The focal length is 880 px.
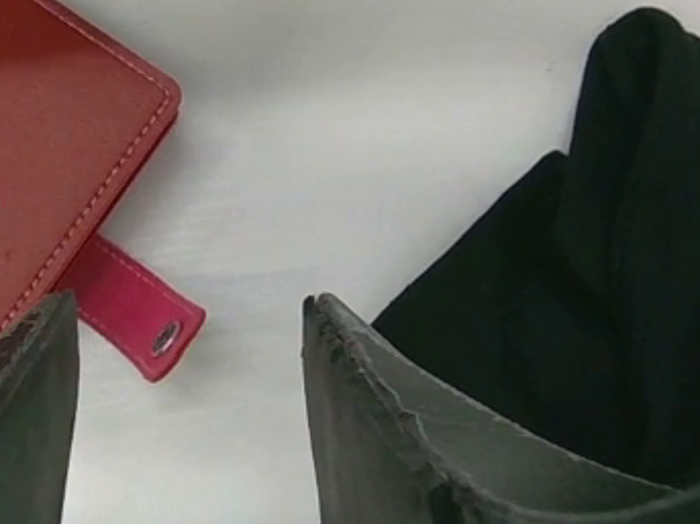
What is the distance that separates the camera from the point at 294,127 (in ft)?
0.792

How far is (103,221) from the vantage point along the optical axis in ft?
0.695

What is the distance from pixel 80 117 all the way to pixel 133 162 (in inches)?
0.68

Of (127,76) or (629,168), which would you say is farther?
(629,168)

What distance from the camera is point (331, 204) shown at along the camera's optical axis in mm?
244

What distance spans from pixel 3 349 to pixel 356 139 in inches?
5.92

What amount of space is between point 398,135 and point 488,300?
2.00 inches

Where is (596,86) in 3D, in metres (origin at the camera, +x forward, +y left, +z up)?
(0.255, -0.067, 0.049)

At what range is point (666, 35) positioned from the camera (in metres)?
0.240

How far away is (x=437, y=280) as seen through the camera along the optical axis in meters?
0.246

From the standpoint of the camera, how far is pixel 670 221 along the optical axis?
24.2cm

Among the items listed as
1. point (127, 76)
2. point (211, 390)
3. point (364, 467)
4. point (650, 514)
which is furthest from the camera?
point (211, 390)

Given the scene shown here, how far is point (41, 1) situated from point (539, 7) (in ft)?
0.455

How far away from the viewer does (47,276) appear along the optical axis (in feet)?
0.664

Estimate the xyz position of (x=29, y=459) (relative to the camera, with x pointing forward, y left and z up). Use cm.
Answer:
(9.7, 3.6, -2.3)

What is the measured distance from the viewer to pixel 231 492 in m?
0.238

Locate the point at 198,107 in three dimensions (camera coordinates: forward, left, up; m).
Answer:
(0.235, 0.041, 0.042)

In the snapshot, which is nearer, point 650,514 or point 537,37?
point 650,514

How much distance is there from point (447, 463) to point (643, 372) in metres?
0.170

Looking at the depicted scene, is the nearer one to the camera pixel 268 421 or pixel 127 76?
pixel 127 76

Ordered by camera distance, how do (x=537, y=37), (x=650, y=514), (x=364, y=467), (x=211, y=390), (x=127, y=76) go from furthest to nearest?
(x=537, y=37), (x=211, y=390), (x=127, y=76), (x=364, y=467), (x=650, y=514)

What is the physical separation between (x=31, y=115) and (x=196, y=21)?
0.056 meters

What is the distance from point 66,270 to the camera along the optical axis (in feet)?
0.707
